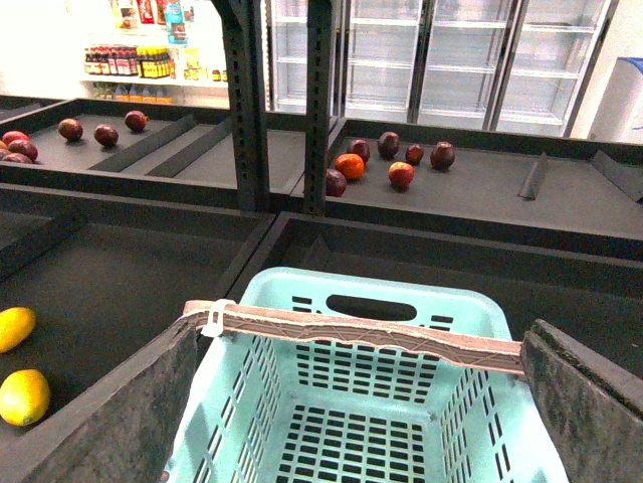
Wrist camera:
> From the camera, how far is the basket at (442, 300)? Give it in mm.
460
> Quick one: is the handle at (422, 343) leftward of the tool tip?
No.
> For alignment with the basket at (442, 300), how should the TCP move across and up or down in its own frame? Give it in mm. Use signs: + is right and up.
132, -215
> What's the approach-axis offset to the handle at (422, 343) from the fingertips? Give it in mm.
99
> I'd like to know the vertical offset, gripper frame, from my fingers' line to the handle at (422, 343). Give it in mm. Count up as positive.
-99
